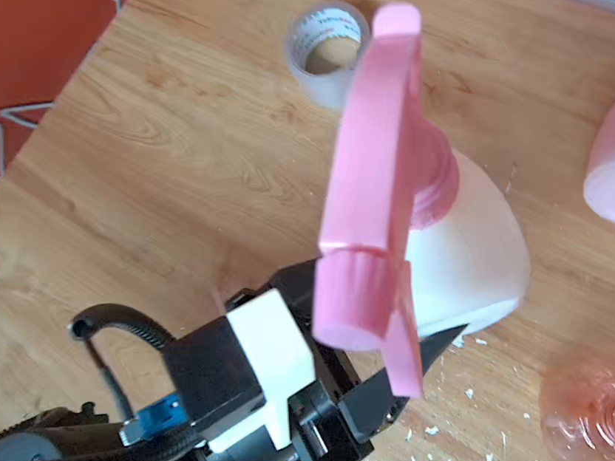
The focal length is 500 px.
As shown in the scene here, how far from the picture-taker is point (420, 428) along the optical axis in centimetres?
42.6

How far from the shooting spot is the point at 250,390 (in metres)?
0.186

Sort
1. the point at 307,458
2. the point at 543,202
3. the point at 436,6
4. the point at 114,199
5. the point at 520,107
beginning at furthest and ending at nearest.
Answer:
the point at 114,199
the point at 436,6
the point at 520,107
the point at 543,202
the point at 307,458

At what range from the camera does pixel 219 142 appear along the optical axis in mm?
588

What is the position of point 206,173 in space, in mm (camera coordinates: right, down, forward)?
(-106, -60, 580)

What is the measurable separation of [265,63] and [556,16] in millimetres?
331

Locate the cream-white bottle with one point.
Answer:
[471,252]

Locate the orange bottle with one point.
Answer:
[605,427]

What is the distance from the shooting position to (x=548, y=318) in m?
0.417

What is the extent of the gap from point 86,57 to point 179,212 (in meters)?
0.319

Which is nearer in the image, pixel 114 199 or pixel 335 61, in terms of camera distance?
pixel 335 61

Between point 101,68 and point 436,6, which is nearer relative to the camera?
point 436,6

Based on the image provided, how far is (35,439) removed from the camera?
0.206 metres

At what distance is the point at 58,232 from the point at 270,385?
508mm

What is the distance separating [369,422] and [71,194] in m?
0.523

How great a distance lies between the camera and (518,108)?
19.02 inches

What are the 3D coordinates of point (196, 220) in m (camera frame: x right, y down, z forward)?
(-0.114, -0.010, 0.566)

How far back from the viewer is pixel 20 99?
715 mm

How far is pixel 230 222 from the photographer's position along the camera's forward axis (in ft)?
1.809
